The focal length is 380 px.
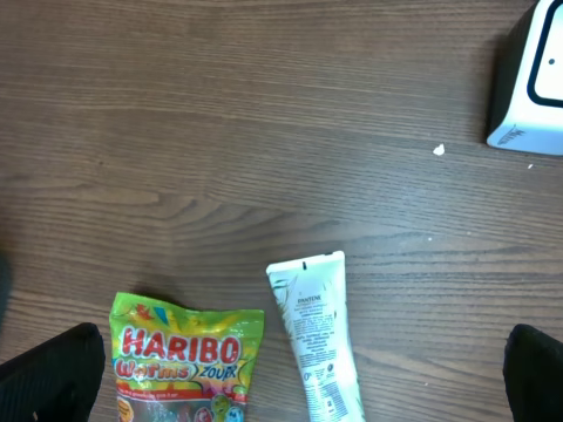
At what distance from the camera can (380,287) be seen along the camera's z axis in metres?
0.37

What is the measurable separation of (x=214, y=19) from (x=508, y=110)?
310mm

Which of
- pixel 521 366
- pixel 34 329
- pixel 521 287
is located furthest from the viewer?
pixel 34 329

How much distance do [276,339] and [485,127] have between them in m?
0.30

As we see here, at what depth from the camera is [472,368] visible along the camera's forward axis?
0.35 metres

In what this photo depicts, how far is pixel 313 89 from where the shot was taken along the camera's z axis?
0.40 metres

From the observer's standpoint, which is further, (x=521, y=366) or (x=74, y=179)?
(x=74, y=179)

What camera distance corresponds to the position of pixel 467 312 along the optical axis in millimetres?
360

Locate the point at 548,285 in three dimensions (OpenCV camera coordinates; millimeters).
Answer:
(259, 72, 354)

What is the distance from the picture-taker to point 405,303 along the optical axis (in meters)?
0.37

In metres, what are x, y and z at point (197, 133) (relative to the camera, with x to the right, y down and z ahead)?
(-0.088, -0.082, 0.405)

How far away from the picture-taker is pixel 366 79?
390 millimetres

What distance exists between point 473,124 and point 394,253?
0.15 meters

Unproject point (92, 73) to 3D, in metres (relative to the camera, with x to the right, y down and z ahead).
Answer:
(-0.207, -0.151, 0.424)

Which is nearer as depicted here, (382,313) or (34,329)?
(382,313)

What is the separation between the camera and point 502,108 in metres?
0.33

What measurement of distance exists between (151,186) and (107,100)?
0.11 m

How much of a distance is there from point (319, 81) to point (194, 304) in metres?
0.26

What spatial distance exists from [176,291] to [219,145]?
156mm

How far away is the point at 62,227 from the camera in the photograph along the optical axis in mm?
412

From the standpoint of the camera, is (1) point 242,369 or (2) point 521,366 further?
(1) point 242,369

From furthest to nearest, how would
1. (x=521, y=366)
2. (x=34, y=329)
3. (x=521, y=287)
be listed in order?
(x=34, y=329), (x=521, y=287), (x=521, y=366)

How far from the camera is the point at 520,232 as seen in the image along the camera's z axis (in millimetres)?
361
